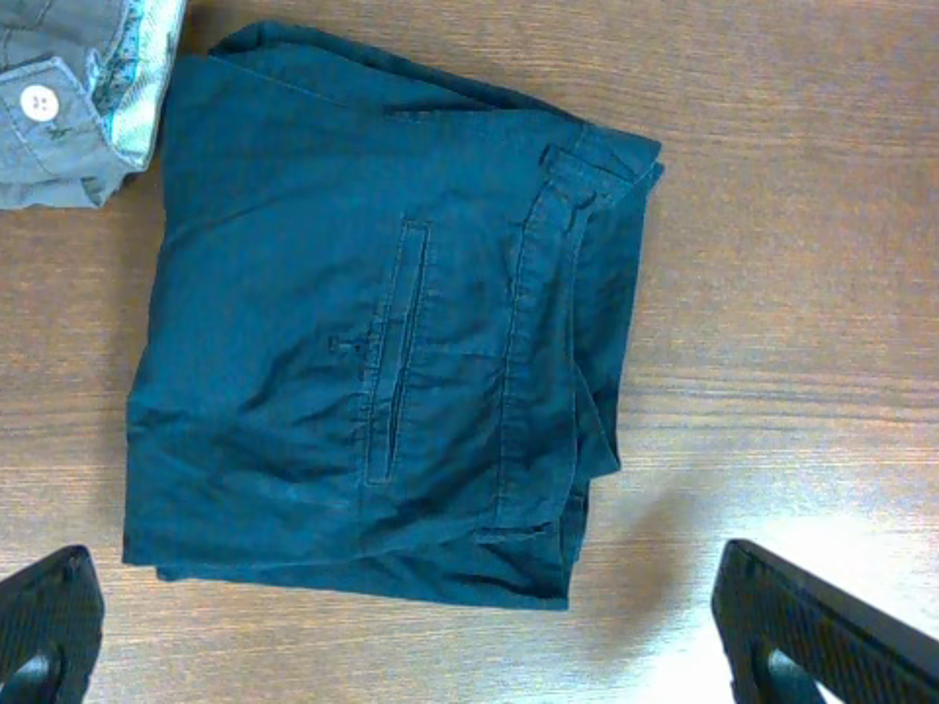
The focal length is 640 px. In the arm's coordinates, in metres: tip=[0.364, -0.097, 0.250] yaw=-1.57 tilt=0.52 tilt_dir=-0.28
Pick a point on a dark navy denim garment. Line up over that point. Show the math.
Dark navy denim garment: at (374, 399)
Going straight down, the gripper lands at: (338, 439)
Offset right in the image ≈ 0.018 m
Offset up in the image ≈ 0.019 m
Image right, in the arm's axes = (cos(yaw), sin(yaw)) = (cos(-1.57), sin(-1.57)) = (0.001, -1.000)
Image up, in the arm's axes = (-sin(yaw), cos(yaw)) = (1.000, 0.001)
Move = offset right × image right + offset up × image up = 0.018 × (0.001, -1.000) + 0.019 × (1.000, 0.001) = (0.019, -0.018) m
Goal = tip + move = (0.364, -0.097) + (0.019, -0.018) = (0.383, -0.115) m
Distance to move = √(0.019² + (-0.018)²) = 0.026 m
Already lined up (within 0.02 m)? 0.026 ≥ 0.02, so no
